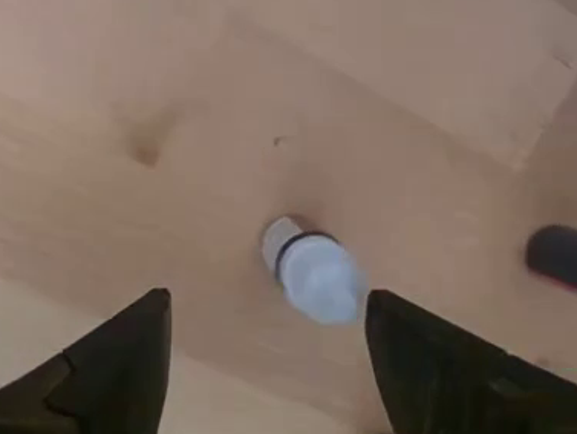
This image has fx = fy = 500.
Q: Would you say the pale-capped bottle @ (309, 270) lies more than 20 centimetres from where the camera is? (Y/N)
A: N
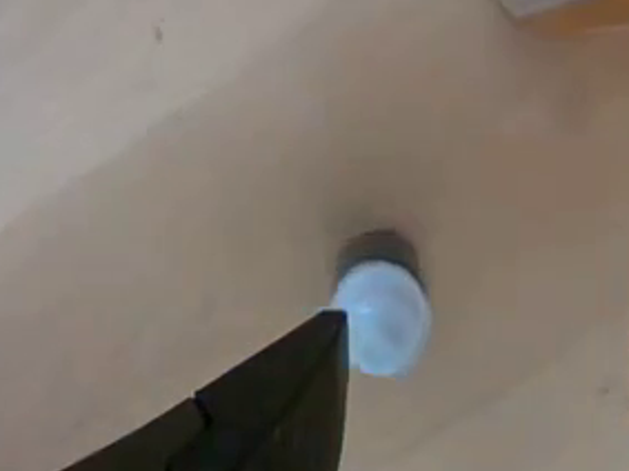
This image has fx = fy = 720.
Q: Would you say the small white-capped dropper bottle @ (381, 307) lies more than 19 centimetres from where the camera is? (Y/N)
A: N
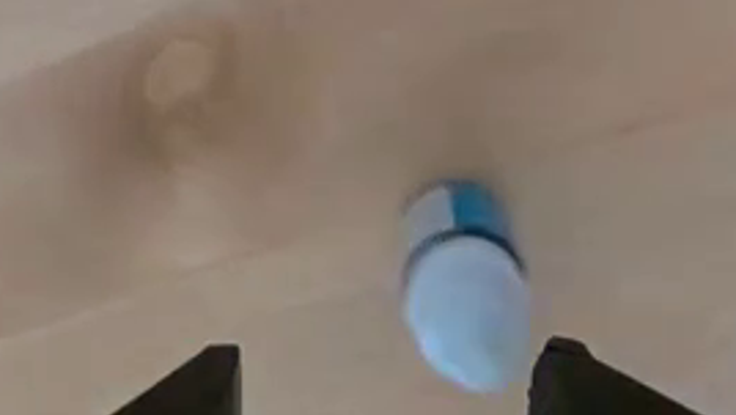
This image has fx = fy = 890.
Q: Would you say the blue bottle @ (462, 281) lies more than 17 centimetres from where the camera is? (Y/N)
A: N
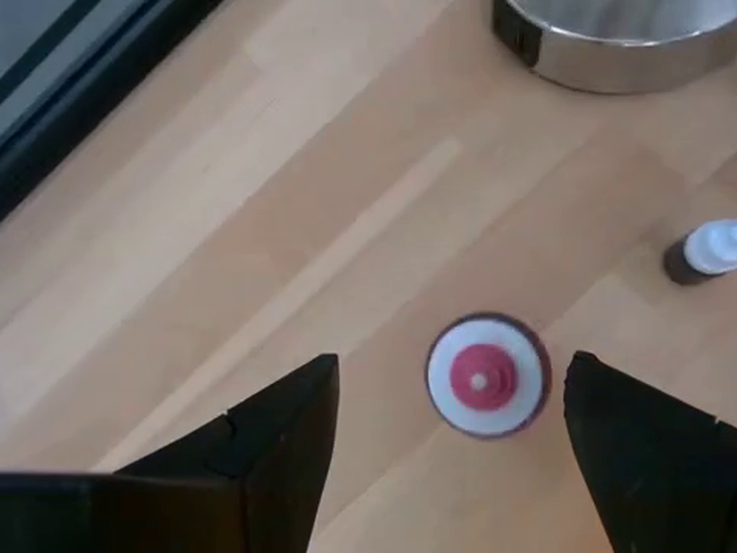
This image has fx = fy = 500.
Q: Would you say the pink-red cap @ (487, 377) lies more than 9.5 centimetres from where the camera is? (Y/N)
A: Y
